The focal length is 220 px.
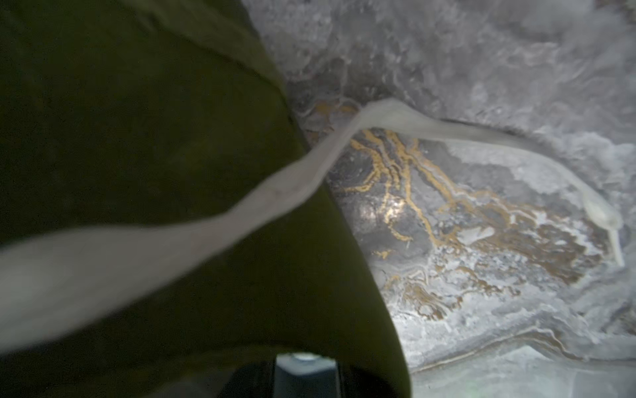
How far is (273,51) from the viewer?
8.0 cm

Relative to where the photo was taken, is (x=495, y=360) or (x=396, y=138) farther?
(x=495, y=360)

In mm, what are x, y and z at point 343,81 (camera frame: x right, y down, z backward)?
(13, -39, -83)

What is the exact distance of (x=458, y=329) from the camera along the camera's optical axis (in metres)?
0.126

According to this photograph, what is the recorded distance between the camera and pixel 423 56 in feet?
0.262

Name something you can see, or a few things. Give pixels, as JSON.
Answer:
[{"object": "loose lace", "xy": [447, 131]}, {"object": "insole", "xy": [272, 285]}]

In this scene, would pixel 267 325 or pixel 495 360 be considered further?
pixel 495 360

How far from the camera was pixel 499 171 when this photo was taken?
94mm

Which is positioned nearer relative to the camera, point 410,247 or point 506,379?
point 410,247

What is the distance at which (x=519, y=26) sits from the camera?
0.077 m

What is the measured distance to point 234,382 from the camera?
0.060 m

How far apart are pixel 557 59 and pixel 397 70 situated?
58 millimetres

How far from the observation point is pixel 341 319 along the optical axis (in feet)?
0.241

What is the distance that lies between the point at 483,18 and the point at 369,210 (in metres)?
0.075

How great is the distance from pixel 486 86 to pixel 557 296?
0.114 metres

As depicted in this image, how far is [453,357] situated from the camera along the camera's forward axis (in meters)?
0.133

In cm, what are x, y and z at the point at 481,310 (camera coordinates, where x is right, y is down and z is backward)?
(9.5, 5.9, -12.1)

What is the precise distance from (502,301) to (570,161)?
0.071m
